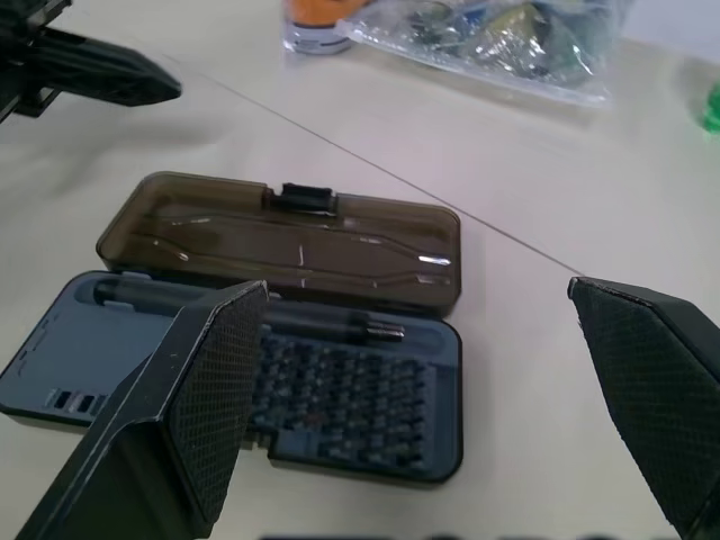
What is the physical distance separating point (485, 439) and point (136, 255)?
20.9 centimetres

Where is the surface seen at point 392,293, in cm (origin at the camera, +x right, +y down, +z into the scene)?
(2.1, 1.3, 24.4)

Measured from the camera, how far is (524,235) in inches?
11.44

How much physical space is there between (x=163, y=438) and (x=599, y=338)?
8.3 cm

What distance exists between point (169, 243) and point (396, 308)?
0.14m

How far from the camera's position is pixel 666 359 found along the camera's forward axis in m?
0.07

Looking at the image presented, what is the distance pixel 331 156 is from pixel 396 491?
0.773ft

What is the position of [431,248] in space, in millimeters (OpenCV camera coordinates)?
(46, -13, 268)

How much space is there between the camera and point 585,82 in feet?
1.30

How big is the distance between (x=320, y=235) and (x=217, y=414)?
206 mm

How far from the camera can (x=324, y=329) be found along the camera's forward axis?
208 millimetres

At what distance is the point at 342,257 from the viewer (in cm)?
26.2

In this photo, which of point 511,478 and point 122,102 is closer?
point 511,478

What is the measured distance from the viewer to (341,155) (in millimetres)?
336

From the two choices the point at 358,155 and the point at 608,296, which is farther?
the point at 358,155

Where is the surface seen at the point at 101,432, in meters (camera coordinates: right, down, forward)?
(-0.032, 0.021, 0.056)

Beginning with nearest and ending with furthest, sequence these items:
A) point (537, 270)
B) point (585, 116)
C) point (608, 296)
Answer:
point (608, 296) → point (537, 270) → point (585, 116)

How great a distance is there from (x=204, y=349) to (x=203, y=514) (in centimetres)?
2.5

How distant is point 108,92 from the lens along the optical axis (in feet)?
0.90

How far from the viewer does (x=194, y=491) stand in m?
0.06

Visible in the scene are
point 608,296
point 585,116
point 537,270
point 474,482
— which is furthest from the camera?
point 585,116

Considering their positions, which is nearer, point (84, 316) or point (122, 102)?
point (84, 316)

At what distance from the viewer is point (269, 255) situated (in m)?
0.26
